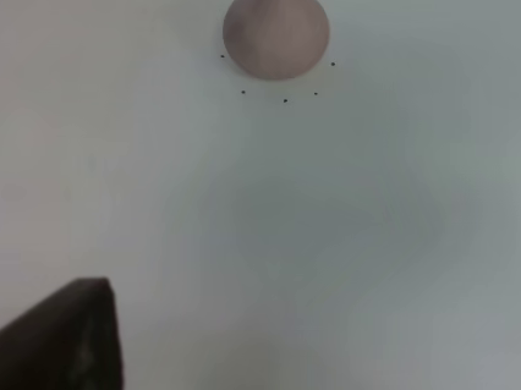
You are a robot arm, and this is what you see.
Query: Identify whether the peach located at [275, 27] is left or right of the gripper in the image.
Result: Looks like left.
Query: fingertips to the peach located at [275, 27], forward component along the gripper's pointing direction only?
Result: 35.4 cm or so.
